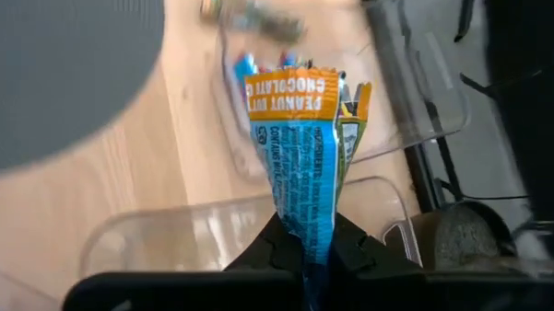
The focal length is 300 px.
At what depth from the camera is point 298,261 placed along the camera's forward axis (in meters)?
0.06

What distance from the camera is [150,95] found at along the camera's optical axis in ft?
1.02

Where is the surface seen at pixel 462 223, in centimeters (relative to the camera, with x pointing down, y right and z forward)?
(6.9, 18.8, 30.1)

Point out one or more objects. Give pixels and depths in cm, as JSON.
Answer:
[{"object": "blue granola bar", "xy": [304, 157], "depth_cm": 7.0}]

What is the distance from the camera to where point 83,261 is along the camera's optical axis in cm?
25.4

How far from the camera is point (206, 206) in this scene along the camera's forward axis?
30.5cm

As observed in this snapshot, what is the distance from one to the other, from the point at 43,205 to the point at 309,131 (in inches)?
11.19

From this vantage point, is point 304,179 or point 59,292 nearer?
point 304,179

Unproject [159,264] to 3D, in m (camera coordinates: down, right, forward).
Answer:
(0.102, -0.111, 0.276)

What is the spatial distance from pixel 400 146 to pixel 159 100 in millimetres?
318

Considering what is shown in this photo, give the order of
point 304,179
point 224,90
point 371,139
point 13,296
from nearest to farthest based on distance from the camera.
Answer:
point 304,179, point 13,296, point 224,90, point 371,139

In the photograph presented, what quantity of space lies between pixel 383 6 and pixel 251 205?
36.1 cm

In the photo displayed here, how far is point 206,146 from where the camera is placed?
319 mm

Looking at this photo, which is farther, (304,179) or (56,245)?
(56,245)

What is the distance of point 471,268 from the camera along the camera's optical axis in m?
0.29

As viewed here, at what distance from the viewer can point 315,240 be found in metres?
0.07

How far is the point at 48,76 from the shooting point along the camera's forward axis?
278 mm

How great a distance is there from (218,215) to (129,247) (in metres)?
0.09
